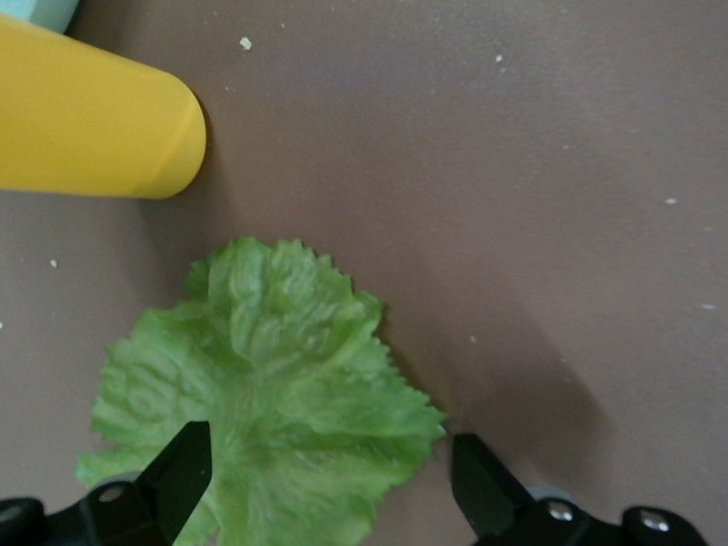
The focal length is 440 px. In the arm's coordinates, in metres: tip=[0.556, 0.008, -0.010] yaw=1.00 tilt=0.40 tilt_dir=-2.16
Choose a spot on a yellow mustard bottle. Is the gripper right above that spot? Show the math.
Yellow mustard bottle: pixel (97, 122)
Going straight down, the gripper lands at: (338, 435)
Gap right in the picture ≈ -0.051 m
Gap up in the picture ≈ 0.109 m
Picture right, in the arm's axes = (cos(yaw), sin(yaw)) = (cos(1.00), sin(1.00)) = (0.540, 0.841)
Picture up, in the arm's axes = (-sin(yaw), cos(yaw)) = (-0.841, 0.540)
Move = gap right * picture right + gap up * picture up = -0.051 * (0.540, 0.841) + 0.109 * (-0.841, 0.540) = (-0.119, 0.016) m
Goal = tip + move = (0.556, 0.008) + (-0.119, 0.016) = (0.437, 0.024) m
Length of the move = sqrt((-0.119)^2 + 0.016^2) = 0.120 m
Lined up (within 0.02 m)? 0.120 >= 0.02, so no
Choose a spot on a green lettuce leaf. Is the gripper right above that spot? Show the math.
Green lettuce leaf: pixel (271, 355)
Going straight down, the gripper lands at: (338, 435)
Gap right in the picture ≈ -0.018 m
Gap up in the picture ≈ 0.034 m
Picture right, in the arm's axes = (cos(yaw), sin(yaw)) = (cos(1.00), sin(1.00)) = (0.540, 0.841)
Picture up, in the arm's axes = (-sin(yaw), cos(yaw)) = (-0.841, 0.540)
Move = gap right * picture right + gap up * picture up = -0.018 * (0.540, 0.841) + 0.034 * (-0.841, 0.540) = (-0.038, 0.003) m
Goal = tip + move = (0.556, 0.008) + (-0.038, 0.003) = (0.518, 0.011) m
Length of the move = sqrt((-0.038)^2 + 0.003^2) = 0.038 m
Lined up (within 0.02 m)? 0.038 >= 0.02, so no
